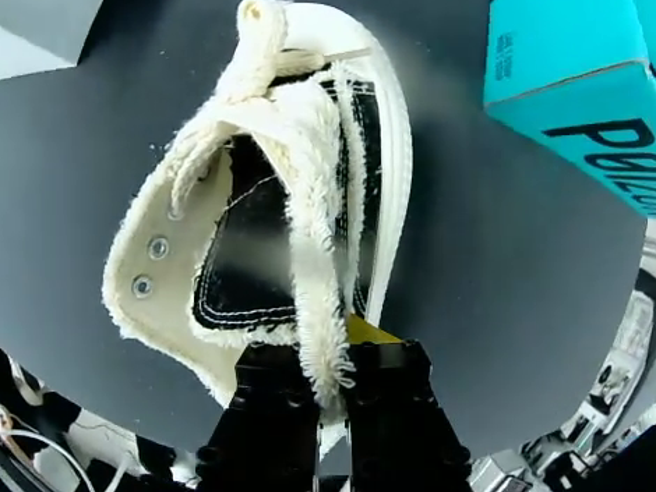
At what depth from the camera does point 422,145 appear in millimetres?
203

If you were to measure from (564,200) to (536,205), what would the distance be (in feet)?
0.155

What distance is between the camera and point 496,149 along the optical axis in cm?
21.0

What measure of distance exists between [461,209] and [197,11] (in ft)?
0.884

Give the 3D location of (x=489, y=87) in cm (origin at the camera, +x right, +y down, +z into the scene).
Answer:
(13.2, -12.6, 18.8)

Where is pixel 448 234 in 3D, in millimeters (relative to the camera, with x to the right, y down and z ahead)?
(95, -7, 220)

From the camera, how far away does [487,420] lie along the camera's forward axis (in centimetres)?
27.9

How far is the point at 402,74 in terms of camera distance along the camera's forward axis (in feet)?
0.624

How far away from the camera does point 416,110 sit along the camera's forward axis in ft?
0.648

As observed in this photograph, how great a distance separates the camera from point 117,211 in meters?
0.190

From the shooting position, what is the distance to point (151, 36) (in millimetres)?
162

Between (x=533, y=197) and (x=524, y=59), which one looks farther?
(x=533, y=197)

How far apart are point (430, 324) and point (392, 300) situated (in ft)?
0.144

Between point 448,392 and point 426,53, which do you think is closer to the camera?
point 426,53

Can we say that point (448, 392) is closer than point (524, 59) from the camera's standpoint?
No

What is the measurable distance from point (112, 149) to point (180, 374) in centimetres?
19.8

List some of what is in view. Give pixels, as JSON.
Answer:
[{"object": "shoe", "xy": [387, 144]}]

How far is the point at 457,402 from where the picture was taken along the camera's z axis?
0.261 meters
